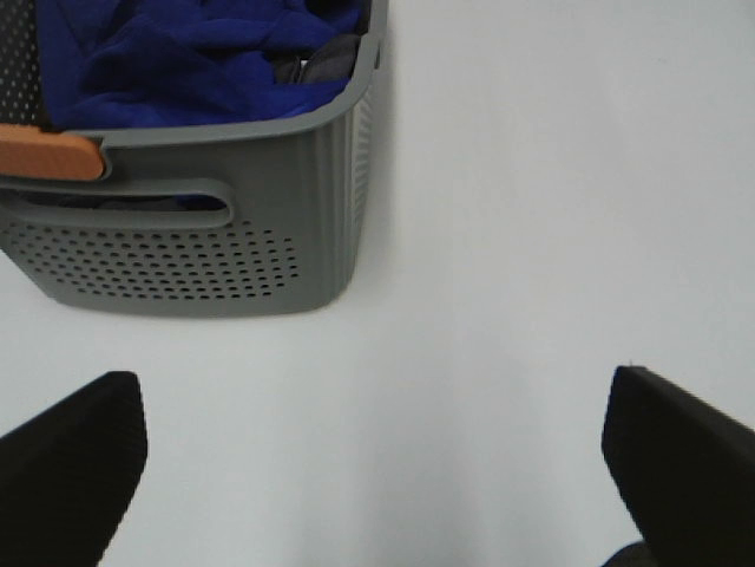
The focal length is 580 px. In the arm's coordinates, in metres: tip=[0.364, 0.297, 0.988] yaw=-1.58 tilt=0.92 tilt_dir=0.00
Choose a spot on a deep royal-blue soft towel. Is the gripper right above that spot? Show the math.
Deep royal-blue soft towel: pixel (178, 60)
Going straight down, the gripper lands at: (368, 548)
Error right in the picture ≈ -0.132 m
Error up in the picture ≈ 0.285 m
Picture right, in the arm's axes = (cos(yaw), sin(yaw)) = (cos(-1.58), sin(-1.58)) = (-0.009, -1.000)
Picture up, in the arm's axes = (-sin(yaw), cos(yaw)) = (1.000, -0.009)
Move = error right * picture right + error up * picture up = -0.132 * (-0.009, -1.000) + 0.285 * (1.000, -0.009) = (0.286, 0.129) m
Target = tip + move = (0.364, 0.297) + (0.286, 0.129) = (0.650, 0.426) m
Length of the move = sqrt(0.286^2 + 0.129^2) = 0.314 m
Lined up (within 0.02 m)? 0.314 >= 0.02, so no
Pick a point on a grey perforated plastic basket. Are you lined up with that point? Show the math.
Grey perforated plastic basket: pixel (190, 261)
Going straight down, the gripper lands at: (368, 548)
Error right in the picture ≈ -0.109 m
Error up in the picture ≈ 0.146 m
Picture right, in the arm's axes = (cos(yaw), sin(yaw)) = (cos(-1.58), sin(-1.58)) = (-0.009, -1.000)
Picture up, in the arm's axes = (-sin(yaw), cos(yaw)) = (1.000, -0.009)
Move = error right * picture right + error up * picture up = -0.109 * (-0.009, -1.000) + 0.146 * (1.000, -0.009) = (0.147, 0.108) m
Target = tip + move = (0.364, 0.297) + (0.147, 0.108) = (0.511, 0.405) m
Length of the move = sqrt(0.147^2 + 0.108^2) = 0.182 m
Lined up (within 0.02 m)? 0.182 >= 0.02, so no
